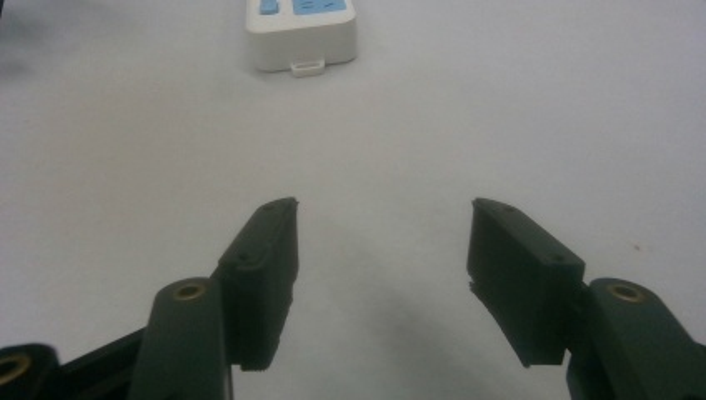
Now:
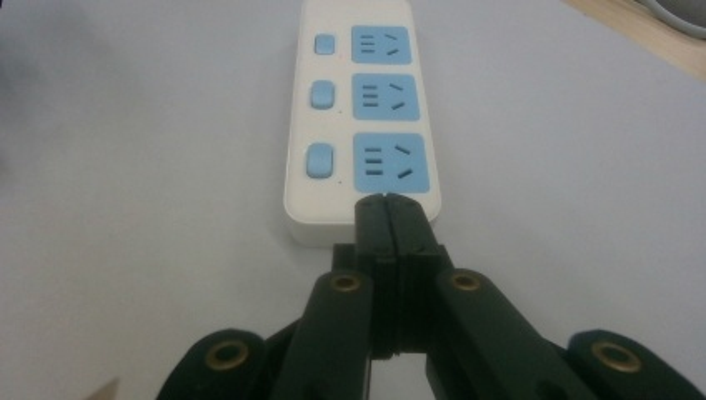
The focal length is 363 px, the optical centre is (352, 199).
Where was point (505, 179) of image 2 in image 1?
[413, 26]
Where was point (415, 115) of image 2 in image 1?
out of view
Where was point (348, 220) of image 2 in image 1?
[292, 28]
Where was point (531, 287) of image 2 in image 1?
[439, 70]
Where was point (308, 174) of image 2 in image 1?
[261, 12]
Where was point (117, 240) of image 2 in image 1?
[124, 90]
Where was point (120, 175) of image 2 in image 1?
[122, 61]
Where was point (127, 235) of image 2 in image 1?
[131, 87]
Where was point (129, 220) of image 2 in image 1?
[131, 80]
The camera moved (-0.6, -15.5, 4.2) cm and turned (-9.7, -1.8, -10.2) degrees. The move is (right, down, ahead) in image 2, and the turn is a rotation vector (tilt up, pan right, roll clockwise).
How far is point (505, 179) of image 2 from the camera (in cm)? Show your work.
Match in image 1: (413, 26)
Lens distortion: small
Without the rotation = (413, 26) rotated by (9.7, 1.8, 10.2) degrees = (470, -41)
Disparity in y = -41 - 179 = -220 px
Pixels from centre = -41 - 199 = -240 px
Depth = (focal length * move down - pixels from centre * move ahead) / disparity = (363 * (-15.5) - (-240) * 4.2) / (-220) = (-5626.5 - (-1008)) / (-220) = -4618.5 / (-220) = 21.0 cm
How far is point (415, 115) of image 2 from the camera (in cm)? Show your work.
Match in image 1: out of view, so can't triangulate
Depth by eye ~ 18.7 cm
